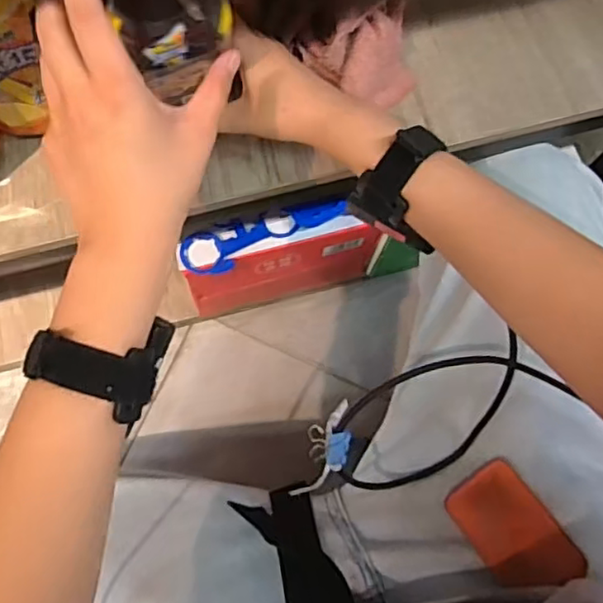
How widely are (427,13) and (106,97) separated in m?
0.329

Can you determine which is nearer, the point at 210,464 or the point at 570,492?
the point at 570,492

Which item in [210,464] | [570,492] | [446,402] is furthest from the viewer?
[210,464]

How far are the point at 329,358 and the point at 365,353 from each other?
0.162 ft

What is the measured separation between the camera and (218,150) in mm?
457

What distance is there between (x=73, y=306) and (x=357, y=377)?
580 millimetres

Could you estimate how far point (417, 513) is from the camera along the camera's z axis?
0.485 metres

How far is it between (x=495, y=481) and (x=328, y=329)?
439mm

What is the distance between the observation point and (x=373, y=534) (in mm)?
487

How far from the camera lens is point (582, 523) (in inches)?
17.42

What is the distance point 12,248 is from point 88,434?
0.706 ft

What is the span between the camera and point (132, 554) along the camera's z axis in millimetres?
548

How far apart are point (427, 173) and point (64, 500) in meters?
0.251

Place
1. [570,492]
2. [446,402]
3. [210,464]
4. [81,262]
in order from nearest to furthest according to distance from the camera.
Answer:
[81,262] < [570,492] < [446,402] < [210,464]

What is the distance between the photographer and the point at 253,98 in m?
0.397

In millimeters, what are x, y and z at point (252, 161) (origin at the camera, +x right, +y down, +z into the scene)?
(-39, -109, 458)

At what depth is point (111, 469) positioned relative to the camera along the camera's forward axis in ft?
0.982

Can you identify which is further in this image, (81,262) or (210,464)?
(210,464)

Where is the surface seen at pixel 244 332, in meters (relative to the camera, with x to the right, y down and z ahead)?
(-0.081, 0.036, 0.854)

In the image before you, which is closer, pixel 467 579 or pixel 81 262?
pixel 81 262

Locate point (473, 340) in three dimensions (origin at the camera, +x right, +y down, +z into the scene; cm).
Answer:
(13.0, 2.5, 49.2)

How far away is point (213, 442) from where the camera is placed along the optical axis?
842 millimetres

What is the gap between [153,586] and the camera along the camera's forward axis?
0.509 m
